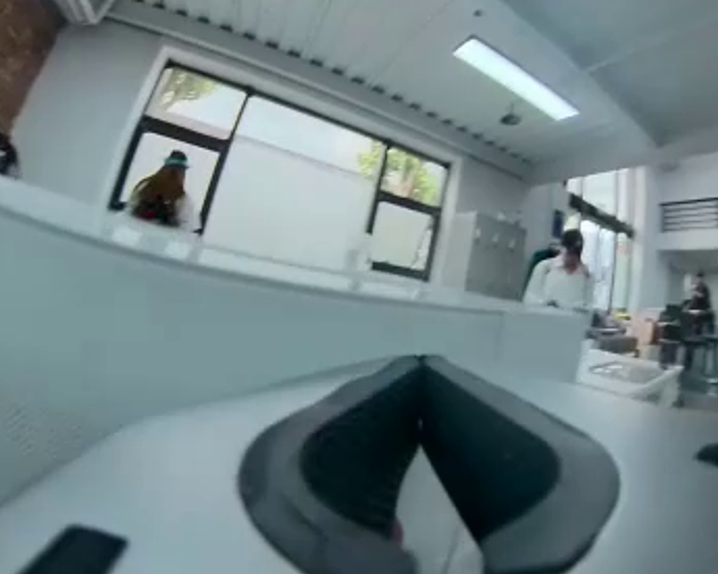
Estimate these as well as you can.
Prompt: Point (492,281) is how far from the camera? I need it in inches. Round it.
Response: Roughly 127 in from the viewpoint.

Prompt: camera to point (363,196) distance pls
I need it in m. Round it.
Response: Close to 3.41 m.

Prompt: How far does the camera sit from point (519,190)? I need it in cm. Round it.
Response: Maybe 383 cm.

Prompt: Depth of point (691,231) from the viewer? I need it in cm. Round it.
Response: The depth is 363 cm.

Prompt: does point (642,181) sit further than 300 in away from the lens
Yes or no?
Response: No.

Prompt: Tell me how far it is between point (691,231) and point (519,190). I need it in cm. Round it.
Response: That's roughly 362 cm.

